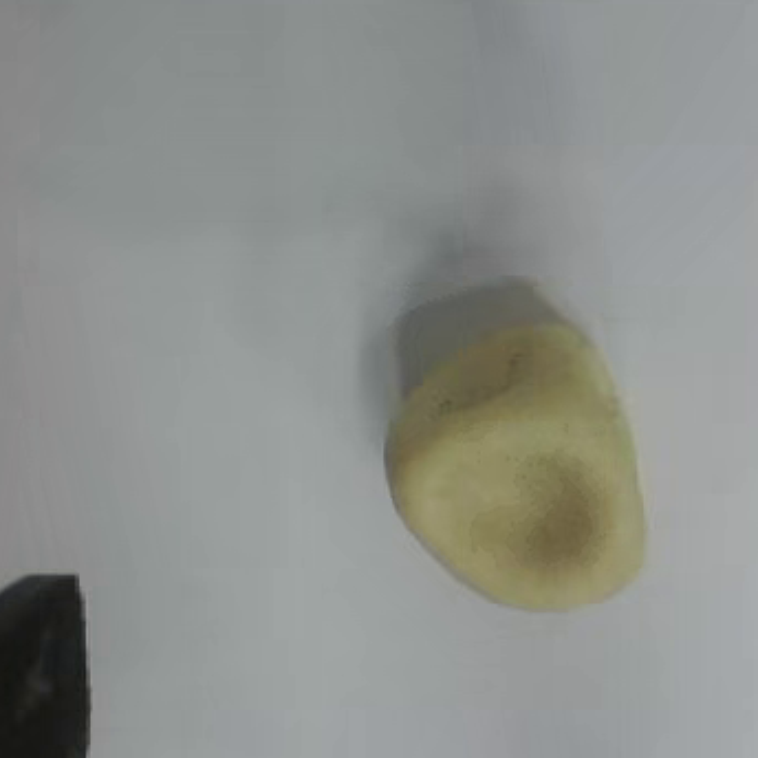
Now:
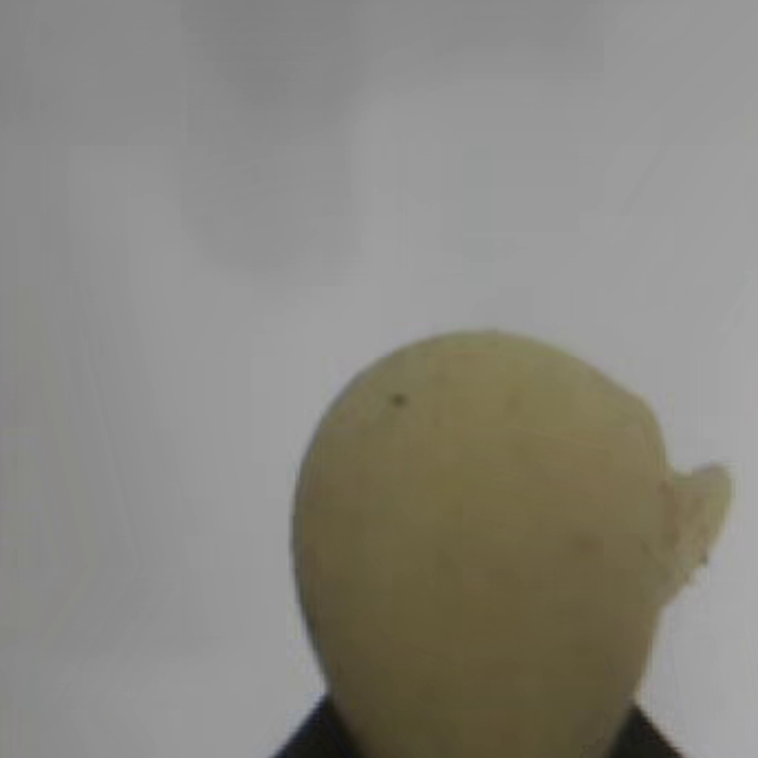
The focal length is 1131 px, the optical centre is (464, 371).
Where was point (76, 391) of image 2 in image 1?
[51, 400]
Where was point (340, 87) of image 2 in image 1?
[309, 97]
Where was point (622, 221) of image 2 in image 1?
[580, 223]
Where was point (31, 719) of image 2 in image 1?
hidden
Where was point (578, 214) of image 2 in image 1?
[538, 217]
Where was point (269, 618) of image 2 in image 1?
[239, 631]
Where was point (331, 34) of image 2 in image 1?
[301, 47]
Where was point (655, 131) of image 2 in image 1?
[609, 135]
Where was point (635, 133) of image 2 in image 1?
[591, 138]
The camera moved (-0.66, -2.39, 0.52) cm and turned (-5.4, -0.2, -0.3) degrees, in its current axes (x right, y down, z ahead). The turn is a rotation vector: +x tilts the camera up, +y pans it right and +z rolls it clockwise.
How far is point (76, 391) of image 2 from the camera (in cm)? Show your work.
In image 1: (51, 400)
Lens distortion: small
Corrected for the turn = (51, 400) rotated by (5.4, 0.2, 0.3) degrees = (55, 291)
Shift in y = 291 − 391 = -100 px
Pixels from centre = 291 − 371 = -80 px
Depth = (focal length × move down − pixels from centre × move ahead) / shift = (1131 × (-2.39) − (-80) × 0.52) / (-100) = (-2703.09 − (-41.6)) / (-100) = -2661.49 / (-100) = 26.6 cm
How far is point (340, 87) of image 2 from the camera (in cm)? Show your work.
In image 1: (309, 97)
Lens distortion: small
Corrected for the turn = (309, 97) rotated by (5.4, 0.2, 0.3) degrees = (310, -20)
Shift in y = -20 − 87 = -107 px
Pixels from centre = -20 − 371 = -391 px
Depth = (focal length × move down − pixels from centre × move ahead) / shift = (1131 × (-2.39) − (-391) × 0.52) / (-107) = (-2703.09 − (-203.32)) / (-107) = -2499.77 / (-107) = 23.4 cm
